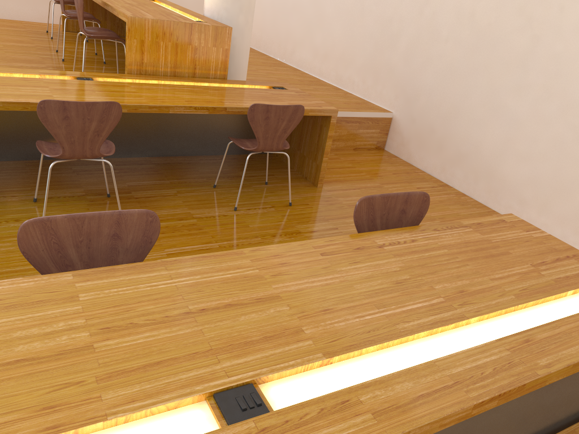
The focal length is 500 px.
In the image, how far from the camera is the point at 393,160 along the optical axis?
4714 millimetres

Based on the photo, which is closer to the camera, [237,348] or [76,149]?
[237,348]

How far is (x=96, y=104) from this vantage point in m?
2.46

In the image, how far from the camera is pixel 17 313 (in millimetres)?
1149

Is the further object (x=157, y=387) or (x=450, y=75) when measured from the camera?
(x=450, y=75)

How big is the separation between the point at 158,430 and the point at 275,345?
1.11ft

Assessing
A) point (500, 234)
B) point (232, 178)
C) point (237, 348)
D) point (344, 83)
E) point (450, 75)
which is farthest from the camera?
point (344, 83)

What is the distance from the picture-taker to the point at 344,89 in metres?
5.49

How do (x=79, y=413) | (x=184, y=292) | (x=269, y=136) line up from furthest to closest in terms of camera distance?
(x=269, y=136), (x=184, y=292), (x=79, y=413)

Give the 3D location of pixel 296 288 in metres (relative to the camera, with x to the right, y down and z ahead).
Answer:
(0.02, 0.20, 1.43)

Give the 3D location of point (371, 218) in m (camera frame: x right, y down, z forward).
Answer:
(0.32, 0.01, 1.95)

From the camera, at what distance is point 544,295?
5.33 ft

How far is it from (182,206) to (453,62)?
2605mm

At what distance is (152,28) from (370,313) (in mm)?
2838

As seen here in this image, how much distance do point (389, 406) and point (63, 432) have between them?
0.65 meters

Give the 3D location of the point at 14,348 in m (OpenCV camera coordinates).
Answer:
(-0.58, 0.28, 1.05)

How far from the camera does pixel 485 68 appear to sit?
12.9 ft

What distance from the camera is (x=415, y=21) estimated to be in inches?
178

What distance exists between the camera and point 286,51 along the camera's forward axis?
6459 millimetres

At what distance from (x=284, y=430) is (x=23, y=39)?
5.46m

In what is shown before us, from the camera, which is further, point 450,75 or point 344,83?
point 344,83

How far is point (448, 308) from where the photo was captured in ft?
4.79

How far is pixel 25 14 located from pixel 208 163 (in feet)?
13.2
